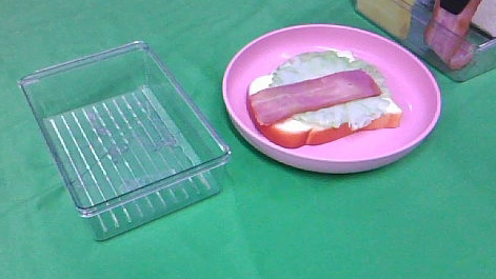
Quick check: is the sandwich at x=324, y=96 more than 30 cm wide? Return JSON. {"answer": false}
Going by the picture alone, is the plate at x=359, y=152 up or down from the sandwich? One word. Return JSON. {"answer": "down"}
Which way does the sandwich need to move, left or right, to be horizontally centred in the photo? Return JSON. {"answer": "left"}
